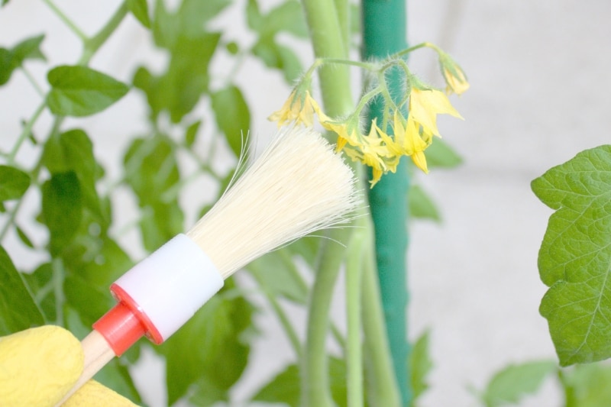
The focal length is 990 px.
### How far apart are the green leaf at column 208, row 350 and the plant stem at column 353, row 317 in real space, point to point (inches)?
4.6 in

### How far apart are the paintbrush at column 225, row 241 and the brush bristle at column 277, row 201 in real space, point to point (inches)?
0.8 in

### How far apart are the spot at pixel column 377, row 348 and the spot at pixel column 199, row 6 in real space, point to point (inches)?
7.3 in

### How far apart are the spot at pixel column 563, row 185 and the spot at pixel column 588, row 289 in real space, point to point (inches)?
1.2 in

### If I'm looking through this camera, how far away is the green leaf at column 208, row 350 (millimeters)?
444 mm

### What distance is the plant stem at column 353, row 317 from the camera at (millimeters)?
347 mm

